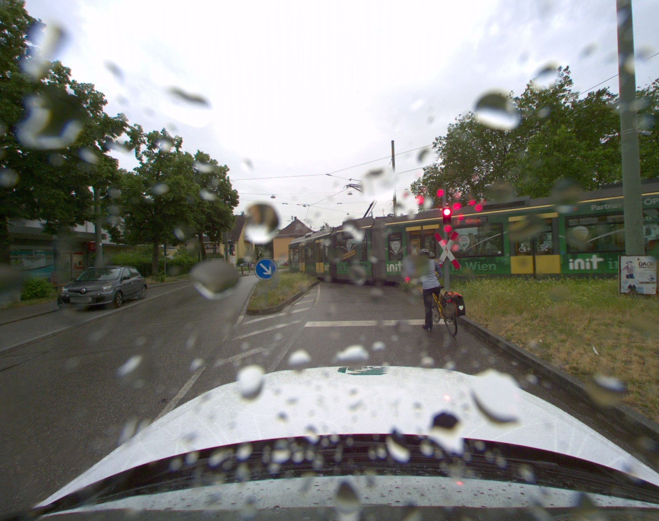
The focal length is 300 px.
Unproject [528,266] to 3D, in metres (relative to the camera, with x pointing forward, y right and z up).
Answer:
(10.02, 7.22, -0.22)

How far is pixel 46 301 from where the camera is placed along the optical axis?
563 inches

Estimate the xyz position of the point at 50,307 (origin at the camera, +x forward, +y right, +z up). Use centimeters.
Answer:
(1251, -1057, -174)

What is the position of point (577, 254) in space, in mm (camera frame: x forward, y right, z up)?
(9058, 8287, 191)

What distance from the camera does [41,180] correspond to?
14861 millimetres

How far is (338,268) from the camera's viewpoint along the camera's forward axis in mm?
16827

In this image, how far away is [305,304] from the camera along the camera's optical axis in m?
9.22

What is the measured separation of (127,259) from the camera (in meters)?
30.1

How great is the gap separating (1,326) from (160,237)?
48.1ft

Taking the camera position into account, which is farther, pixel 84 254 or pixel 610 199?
pixel 84 254

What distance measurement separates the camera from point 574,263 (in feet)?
30.0

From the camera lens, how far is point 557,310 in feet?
18.8

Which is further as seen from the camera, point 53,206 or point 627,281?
point 53,206

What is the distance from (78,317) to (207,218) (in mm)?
23772

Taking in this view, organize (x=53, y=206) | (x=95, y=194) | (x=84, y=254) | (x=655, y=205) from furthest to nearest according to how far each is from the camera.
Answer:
(x=84, y=254) → (x=95, y=194) → (x=53, y=206) → (x=655, y=205)

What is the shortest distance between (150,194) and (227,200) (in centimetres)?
1003

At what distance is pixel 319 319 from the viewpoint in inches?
352

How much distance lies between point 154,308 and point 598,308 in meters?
13.2

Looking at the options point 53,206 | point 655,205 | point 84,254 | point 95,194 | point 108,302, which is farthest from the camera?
point 84,254

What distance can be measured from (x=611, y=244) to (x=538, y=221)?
3332 mm

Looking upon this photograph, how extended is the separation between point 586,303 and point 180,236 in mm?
30701

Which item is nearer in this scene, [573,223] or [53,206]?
[573,223]

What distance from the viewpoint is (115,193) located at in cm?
2251
